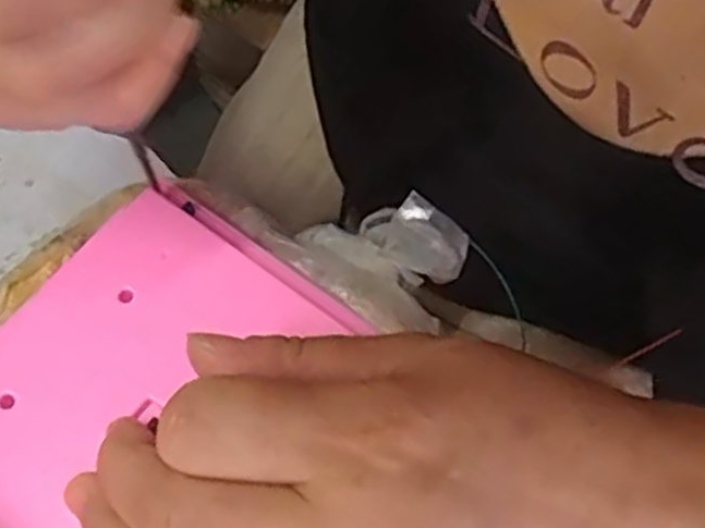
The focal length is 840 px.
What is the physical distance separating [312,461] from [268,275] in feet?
0.296

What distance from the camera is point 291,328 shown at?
0.785ft

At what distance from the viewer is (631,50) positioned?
8.52 inches

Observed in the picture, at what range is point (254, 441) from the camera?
17.1 cm

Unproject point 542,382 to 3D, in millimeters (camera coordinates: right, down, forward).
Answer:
(43, 27, 193)

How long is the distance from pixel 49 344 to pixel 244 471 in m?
0.094

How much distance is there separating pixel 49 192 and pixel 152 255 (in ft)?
0.308

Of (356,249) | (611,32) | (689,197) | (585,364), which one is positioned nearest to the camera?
(611,32)

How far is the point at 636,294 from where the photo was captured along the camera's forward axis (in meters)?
0.330

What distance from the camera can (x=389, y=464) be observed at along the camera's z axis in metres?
0.167

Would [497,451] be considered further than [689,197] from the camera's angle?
No

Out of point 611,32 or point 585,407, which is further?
point 611,32

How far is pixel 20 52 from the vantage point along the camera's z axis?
0.153m

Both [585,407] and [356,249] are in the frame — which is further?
[356,249]

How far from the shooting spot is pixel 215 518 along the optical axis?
0.170 m

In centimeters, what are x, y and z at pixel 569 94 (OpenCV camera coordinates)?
(6.0, -4.7, 24.7)

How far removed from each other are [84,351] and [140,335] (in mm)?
16

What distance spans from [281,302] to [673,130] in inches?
4.47

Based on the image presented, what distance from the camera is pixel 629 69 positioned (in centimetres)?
22.2

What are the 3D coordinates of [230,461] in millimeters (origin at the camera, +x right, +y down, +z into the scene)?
(-25, 41, 171)

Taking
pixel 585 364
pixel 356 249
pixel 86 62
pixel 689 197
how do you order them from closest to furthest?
1. pixel 86 62
2. pixel 356 249
3. pixel 689 197
4. pixel 585 364

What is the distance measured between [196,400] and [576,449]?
0.084 m

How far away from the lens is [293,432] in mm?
171
